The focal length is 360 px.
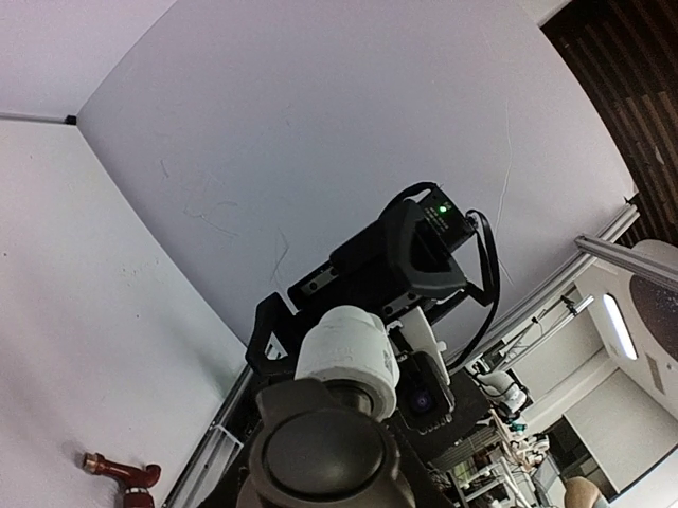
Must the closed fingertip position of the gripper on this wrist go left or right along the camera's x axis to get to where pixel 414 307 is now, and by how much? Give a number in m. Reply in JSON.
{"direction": "right", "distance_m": 0.061}

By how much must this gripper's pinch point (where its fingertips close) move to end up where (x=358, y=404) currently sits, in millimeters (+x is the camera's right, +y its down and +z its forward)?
(9, -1, 15)

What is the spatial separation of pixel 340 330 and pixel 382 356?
0.060 ft

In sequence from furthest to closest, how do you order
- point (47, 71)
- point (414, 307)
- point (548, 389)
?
point (548, 389)
point (47, 71)
point (414, 307)

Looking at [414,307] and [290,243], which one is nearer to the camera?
[414,307]

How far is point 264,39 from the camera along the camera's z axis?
67.3 centimetres

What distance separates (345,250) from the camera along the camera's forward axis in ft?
0.80

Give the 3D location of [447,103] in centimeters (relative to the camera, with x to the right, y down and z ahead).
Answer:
(23.5, -28.8, 65.7)

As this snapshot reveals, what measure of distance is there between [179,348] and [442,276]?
0.54 meters

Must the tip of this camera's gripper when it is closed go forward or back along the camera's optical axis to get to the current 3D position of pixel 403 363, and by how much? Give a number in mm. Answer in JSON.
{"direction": "forward", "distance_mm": 144}

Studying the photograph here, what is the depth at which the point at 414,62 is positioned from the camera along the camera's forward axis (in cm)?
64.8

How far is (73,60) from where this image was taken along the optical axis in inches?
22.56

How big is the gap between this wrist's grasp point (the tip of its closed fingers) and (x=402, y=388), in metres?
0.16

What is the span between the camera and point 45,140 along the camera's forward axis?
1.869ft

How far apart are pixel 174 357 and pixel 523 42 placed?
0.92 m

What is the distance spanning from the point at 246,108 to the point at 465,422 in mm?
1485

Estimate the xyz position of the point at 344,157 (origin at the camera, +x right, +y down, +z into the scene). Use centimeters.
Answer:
(3.0, -18.0, 70.4)

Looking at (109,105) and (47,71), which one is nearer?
(47,71)

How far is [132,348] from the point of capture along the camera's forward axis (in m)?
0.49

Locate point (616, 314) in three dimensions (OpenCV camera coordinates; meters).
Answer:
(3.205, 0.756, 3.117)

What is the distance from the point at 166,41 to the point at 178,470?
0.86 metres

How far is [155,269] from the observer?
674 millimetres

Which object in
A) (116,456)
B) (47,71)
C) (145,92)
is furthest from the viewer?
(145,92)

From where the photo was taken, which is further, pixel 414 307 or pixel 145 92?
pixel 145 92

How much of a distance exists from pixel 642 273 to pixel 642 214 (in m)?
2.41

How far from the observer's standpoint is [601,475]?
2969 millimetres

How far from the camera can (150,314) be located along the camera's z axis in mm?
580
